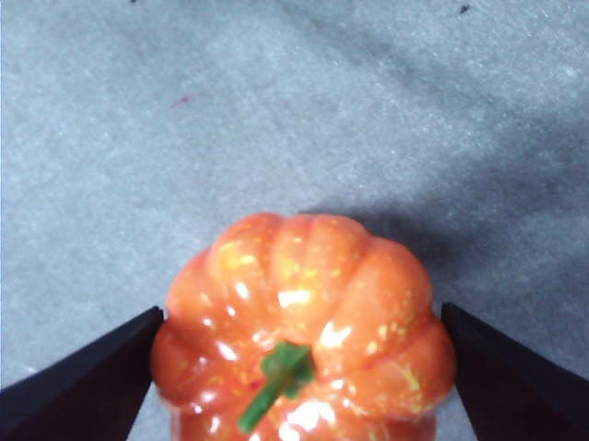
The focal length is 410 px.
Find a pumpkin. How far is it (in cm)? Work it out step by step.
Position in the image: (299, 332)
Opposite edges: (160, 327), (443, 327)
Apparent span = 443 - 160 = 283 px
Physical span ~ 7.1 cm
Depth = focal length * physical span / apparent span = 410 * 7.1 / 283 = 10.3 cm
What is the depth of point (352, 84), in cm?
15.0
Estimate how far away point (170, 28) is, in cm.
15.7
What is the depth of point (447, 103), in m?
0.147
